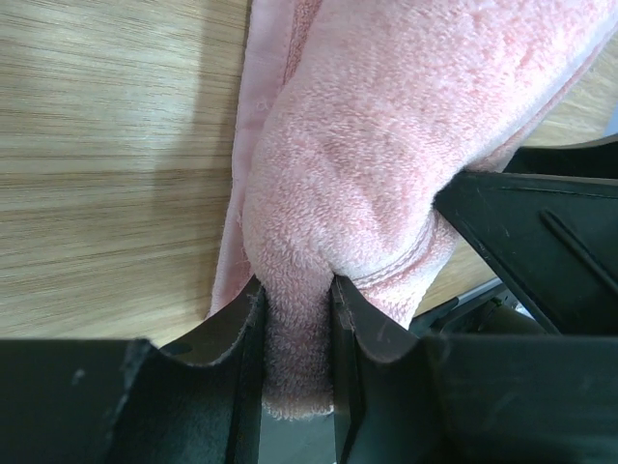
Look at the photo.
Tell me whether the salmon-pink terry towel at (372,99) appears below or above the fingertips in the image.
above
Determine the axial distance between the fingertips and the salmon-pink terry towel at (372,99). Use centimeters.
2.9
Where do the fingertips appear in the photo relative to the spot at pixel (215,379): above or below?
above
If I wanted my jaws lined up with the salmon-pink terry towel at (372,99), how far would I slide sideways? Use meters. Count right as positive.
+0.023
